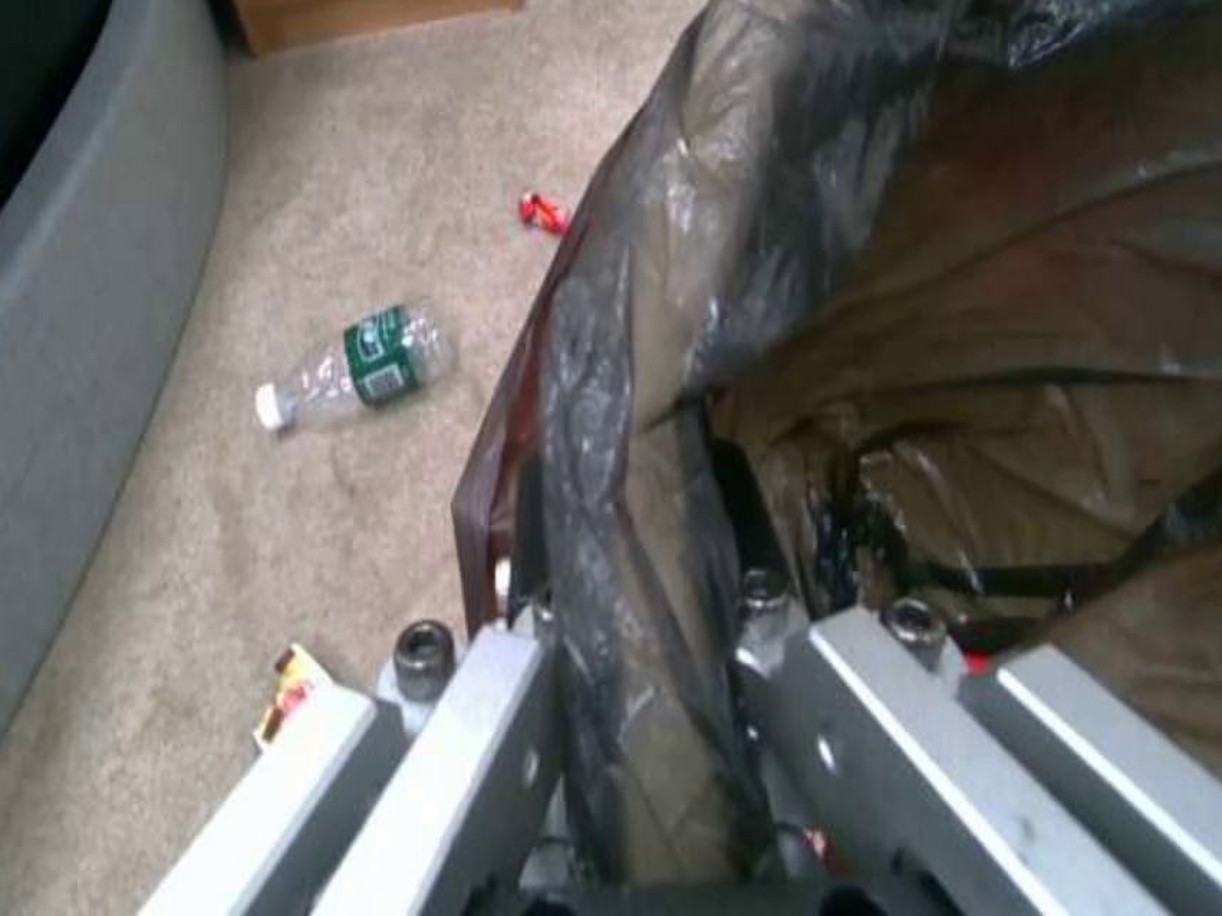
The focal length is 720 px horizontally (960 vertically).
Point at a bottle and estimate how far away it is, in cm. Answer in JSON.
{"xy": [395, 353], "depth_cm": 67.7}
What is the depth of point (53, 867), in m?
0.541
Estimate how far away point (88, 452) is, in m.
0.640
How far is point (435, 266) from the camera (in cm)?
79.3
